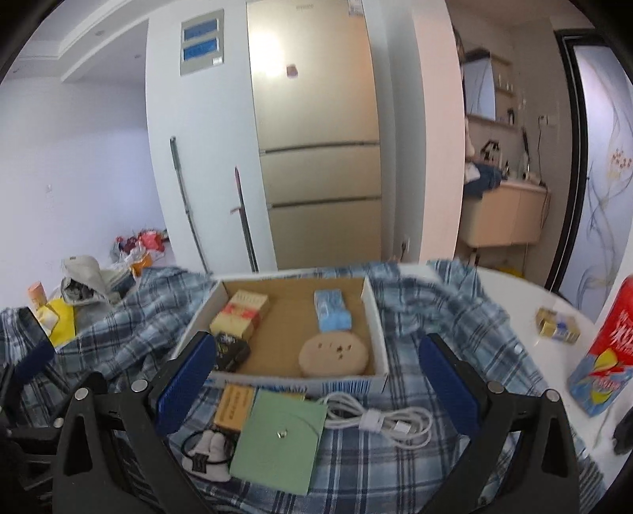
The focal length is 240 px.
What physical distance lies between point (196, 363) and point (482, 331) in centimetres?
29.6

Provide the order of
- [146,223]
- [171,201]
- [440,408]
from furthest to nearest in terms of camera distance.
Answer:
[146,223], [171,201], [440,408]

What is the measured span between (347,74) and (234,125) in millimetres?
839

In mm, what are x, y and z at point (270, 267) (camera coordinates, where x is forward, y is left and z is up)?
(1782, 337, -22)

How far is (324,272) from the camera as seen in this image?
47.5cm

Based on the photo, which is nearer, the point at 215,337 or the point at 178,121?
the point at 215,337

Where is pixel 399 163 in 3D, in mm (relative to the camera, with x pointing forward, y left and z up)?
(1377, -528, 631)

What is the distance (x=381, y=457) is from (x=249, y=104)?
1.665 m

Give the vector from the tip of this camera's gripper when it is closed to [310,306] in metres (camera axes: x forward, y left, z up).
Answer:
(0.244, 0.009, -0.029)

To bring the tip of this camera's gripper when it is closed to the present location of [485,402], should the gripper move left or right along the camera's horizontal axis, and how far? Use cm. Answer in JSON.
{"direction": "right", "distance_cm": 5.2}

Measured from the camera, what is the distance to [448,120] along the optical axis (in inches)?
35.97

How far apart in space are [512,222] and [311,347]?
5.110ft

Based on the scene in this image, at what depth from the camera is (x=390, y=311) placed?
1.154 ft

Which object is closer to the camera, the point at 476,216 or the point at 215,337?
the point at 215,337

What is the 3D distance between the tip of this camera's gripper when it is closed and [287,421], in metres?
0.124

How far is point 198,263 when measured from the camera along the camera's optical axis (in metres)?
1.763

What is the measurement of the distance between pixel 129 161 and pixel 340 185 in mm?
3008

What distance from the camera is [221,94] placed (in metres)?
1.191

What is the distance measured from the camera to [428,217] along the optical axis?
1163mm

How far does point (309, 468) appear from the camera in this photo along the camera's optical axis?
0.479 ft

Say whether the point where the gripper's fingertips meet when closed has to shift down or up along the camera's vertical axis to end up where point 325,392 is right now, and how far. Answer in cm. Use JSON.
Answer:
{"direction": "down", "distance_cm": 9.5}

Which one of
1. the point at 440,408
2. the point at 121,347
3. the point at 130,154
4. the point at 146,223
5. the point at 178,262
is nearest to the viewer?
the point at 440,408

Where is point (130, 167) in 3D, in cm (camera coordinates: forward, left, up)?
(231.8, 243.1, 126.3)

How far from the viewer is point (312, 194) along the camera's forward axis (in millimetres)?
1032

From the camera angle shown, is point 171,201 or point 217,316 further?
point 171,201

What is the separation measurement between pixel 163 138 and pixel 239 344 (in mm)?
1711

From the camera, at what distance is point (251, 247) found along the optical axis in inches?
53.07
